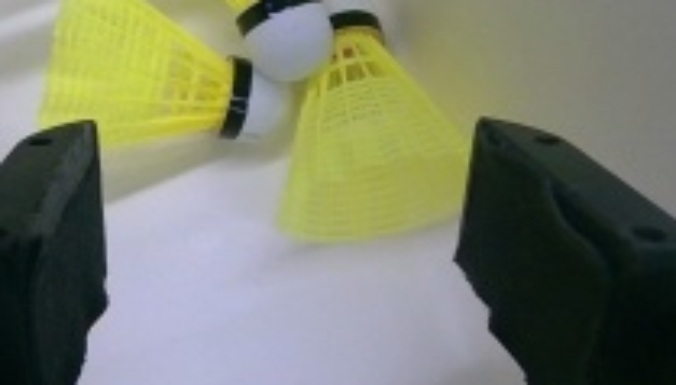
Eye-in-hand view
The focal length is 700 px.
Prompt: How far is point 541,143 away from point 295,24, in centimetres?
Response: 11.6

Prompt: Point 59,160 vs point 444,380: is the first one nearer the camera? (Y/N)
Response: Y

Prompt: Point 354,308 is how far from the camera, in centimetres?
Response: 24.3

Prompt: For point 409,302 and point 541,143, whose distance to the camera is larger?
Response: point 409,302

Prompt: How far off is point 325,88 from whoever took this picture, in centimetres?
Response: 21.5

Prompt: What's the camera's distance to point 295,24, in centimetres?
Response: 20.7

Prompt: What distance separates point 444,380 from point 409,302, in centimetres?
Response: 2.9

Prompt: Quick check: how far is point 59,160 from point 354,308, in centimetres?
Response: 16.3

